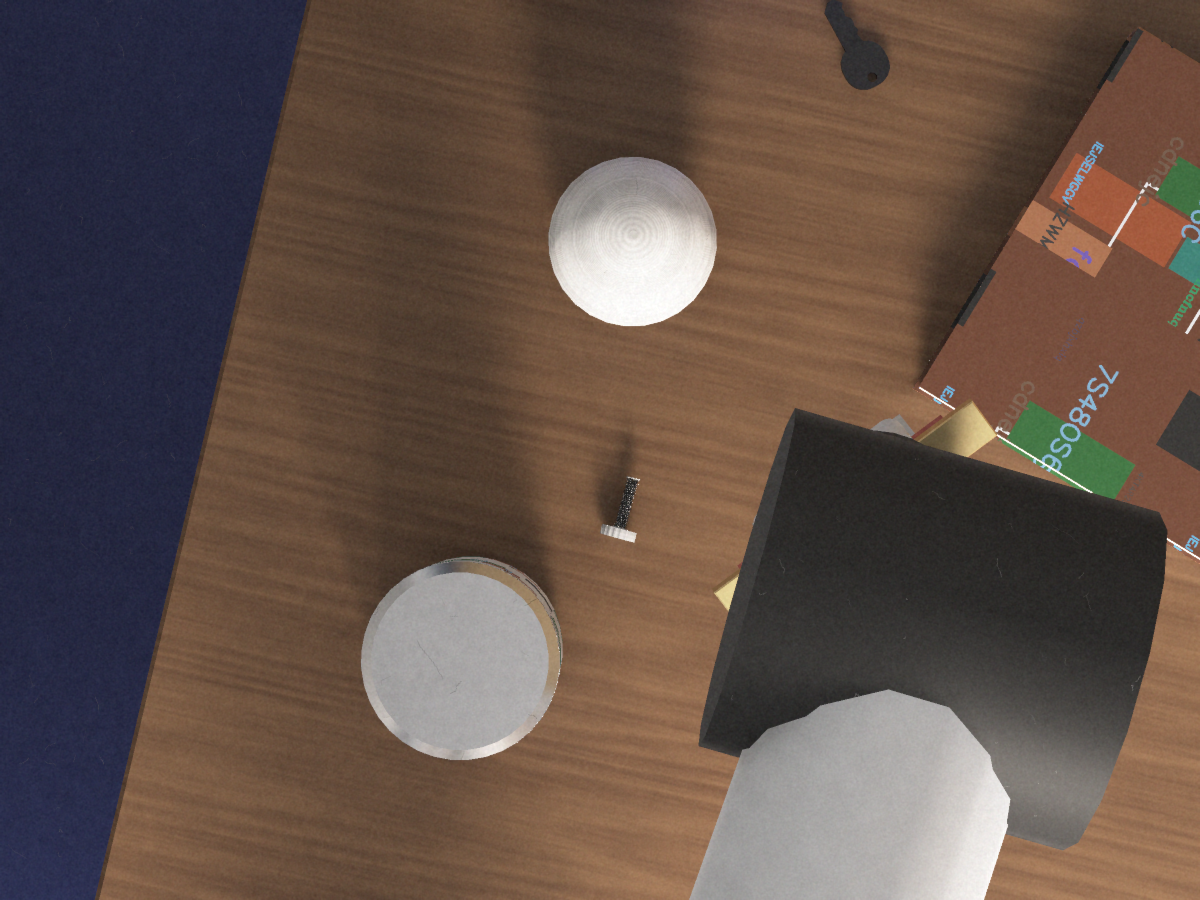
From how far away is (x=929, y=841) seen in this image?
93.3 cm

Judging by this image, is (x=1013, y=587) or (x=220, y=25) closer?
(x=1013, y=587)

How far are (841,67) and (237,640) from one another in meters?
0.337

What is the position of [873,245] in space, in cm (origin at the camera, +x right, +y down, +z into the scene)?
(11.1, -8.3, 133.9)

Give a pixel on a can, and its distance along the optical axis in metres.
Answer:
(462, 658), 1.226 metres

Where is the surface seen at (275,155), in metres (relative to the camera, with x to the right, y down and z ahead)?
(-0.132, -0.119, 1.339)

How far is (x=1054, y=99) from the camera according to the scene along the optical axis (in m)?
1.340

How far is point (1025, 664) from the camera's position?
0.939 metres

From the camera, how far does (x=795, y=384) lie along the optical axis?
133.8cm

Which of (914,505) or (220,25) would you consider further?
(220,25)

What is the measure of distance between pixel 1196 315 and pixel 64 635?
3.133ft

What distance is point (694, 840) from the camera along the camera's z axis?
1335mm

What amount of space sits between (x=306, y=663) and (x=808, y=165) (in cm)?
28.6

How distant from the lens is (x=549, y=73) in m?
1.340

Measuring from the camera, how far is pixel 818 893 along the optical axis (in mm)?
922

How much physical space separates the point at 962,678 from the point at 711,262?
38.8 cm

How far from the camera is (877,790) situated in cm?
93.3

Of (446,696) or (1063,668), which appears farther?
(446,696)

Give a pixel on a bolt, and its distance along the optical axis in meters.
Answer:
(623, 514), 1.328 meters
